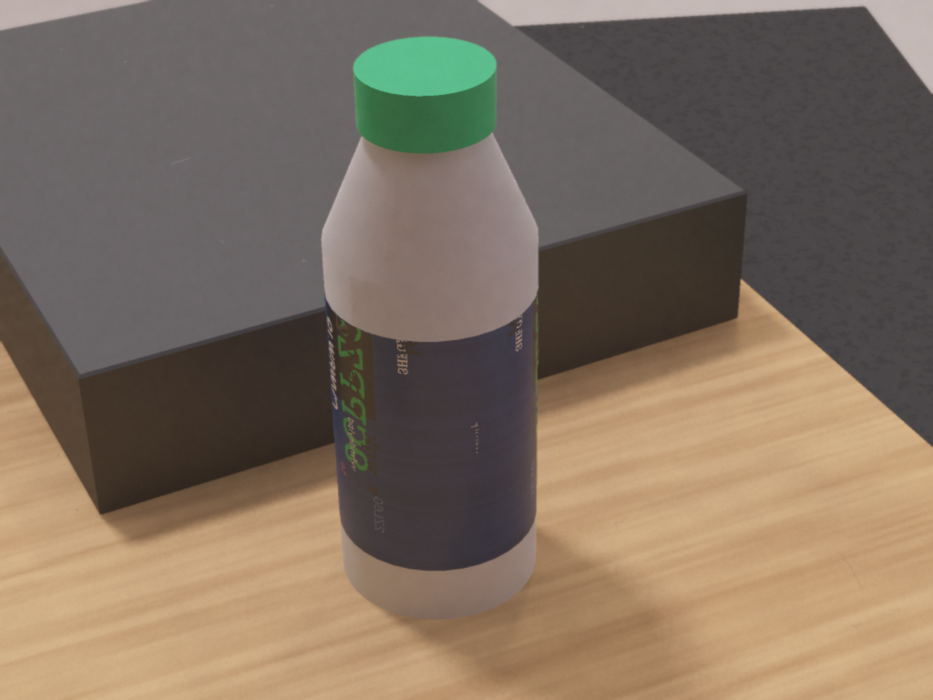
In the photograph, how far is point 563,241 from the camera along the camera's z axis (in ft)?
1.62

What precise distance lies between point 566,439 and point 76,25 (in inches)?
9.89

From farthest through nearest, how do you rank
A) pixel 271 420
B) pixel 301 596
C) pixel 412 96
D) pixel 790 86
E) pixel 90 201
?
pixel 790 86, pixel 90 201, pixel 271 420, pixel 301 596, pixel 412 96

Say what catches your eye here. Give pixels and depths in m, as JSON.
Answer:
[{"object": "bottle", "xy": [433, 338], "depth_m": 0.388}]

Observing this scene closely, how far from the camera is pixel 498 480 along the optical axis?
41.4 cm

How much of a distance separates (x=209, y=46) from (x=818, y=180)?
211 mm

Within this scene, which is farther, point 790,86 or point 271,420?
point 790,86

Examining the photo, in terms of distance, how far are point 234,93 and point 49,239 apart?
0.10 meters

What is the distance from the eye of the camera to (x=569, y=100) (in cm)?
56.9

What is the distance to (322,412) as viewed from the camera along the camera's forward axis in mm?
483

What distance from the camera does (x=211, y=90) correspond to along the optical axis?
0.58 metres

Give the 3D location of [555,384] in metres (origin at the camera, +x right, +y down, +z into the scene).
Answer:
(0.025, 0.010, 0.514)

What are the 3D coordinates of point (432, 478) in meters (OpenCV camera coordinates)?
(-0.008, 0.029, 0.408)

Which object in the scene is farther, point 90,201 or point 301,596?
point 90,201

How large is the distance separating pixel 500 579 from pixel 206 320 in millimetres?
102

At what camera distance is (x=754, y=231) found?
58.8 centimetres

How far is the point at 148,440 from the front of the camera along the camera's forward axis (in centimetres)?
46.1

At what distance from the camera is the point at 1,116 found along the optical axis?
1.857 feet
